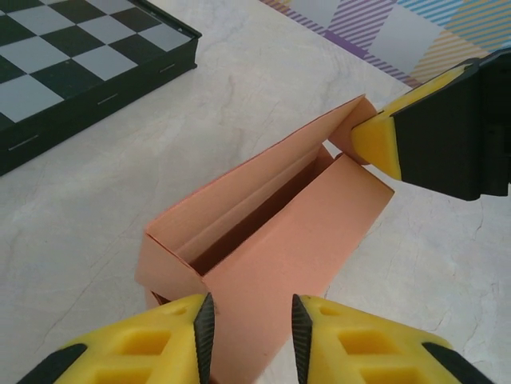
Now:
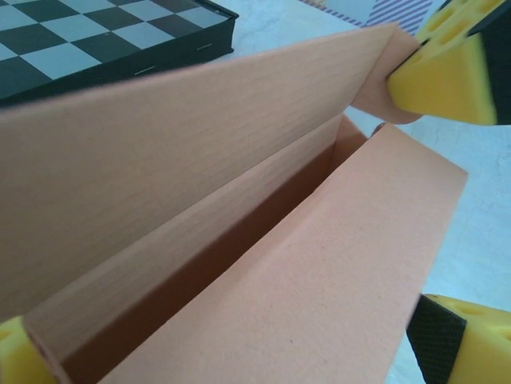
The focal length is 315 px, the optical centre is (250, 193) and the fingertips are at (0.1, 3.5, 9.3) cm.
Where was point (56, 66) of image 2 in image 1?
[16, 105]
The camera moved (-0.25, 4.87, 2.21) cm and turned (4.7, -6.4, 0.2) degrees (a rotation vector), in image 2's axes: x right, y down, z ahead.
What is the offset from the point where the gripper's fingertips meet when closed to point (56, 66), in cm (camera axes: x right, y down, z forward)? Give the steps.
Match in image 1: (16, 105)
Lens distortion: small
Corrected for the turn = (16, 105) rotated by (-4.7, 6.4, -0.2) degrees = (70, 138)
Parallax in y = 138 - 66 = 72 px
Pixels from centre = 138 - 193 = -55 px
Depth = (focal length × move down - pixels from centre × move ahead) / parallax = (315 × 4.87 - (-55) × 2.21) / 72 = (1534.05 - (-121.55)) / 72 = 1655.6 / 72 = 23.0 cm
Right of the camera ≈ -14.5 cm
Down from the camera ≈ -9.4 cm
Offset = (right, down, depth) - fingertips = (-14.5, -9.4, 23.0) - (0.1, 3.5, 9.3) = (-14.6, -12.9, 13.7) cm
Is that point where the fingertips would close? no
